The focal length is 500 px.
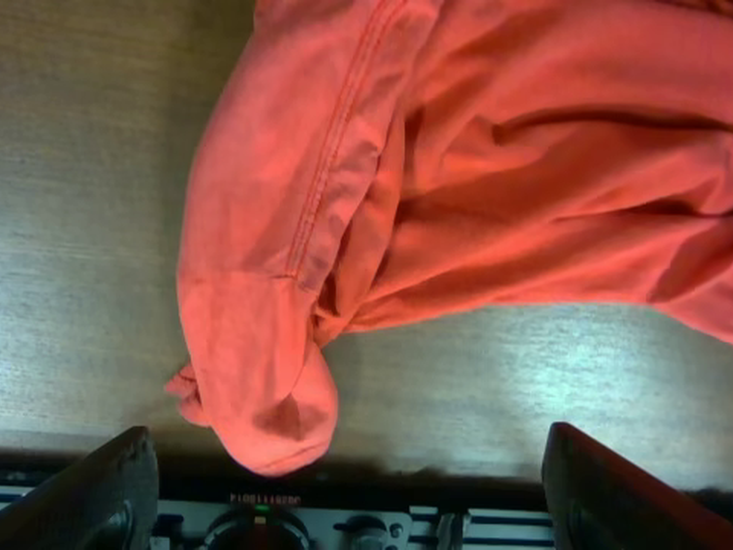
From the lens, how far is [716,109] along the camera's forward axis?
0.867 feet

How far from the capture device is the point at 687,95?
0.261m

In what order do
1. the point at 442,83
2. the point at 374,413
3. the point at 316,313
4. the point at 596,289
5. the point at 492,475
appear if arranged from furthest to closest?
the point at 492,475, the point at 374,413, the point at 596,289, the point at 316,313, the point at 442,83

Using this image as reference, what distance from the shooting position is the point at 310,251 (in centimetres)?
24.5

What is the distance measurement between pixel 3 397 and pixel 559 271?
34.0cm

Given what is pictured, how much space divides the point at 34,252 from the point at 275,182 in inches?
5.91

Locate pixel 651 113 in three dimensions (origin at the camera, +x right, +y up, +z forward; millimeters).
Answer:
(150, 85, 264)

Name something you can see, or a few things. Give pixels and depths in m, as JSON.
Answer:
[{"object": "shirt", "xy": [271, 388], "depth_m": 0.265}]

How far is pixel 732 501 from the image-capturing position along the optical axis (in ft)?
1.305

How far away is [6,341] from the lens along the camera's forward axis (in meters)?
0.282

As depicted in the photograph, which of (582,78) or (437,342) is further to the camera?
(437,342)

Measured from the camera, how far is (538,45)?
0.796ft

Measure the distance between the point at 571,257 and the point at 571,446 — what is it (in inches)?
8.53

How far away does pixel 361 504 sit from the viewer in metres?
0.325

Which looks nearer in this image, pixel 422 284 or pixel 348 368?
pixel 422 284

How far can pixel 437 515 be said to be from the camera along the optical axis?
34.1cm

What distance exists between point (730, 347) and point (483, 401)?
176 millimetres

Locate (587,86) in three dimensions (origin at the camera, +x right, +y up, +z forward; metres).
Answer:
(0.113, 0.096, 0.255)
